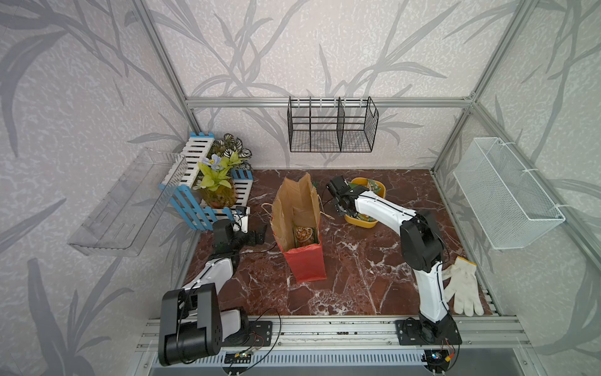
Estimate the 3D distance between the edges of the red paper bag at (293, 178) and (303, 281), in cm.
37.5
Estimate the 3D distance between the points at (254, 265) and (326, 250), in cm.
29.2
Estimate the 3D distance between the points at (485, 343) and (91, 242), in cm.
117.9
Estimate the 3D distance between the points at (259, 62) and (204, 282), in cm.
77.0
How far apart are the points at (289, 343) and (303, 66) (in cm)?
97.3
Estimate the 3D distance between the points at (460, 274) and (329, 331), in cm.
53.5
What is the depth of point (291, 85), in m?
0.93
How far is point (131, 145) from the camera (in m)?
0.71
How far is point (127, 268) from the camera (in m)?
0.70
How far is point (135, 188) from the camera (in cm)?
73.2
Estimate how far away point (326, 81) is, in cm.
92.5
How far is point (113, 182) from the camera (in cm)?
65.4
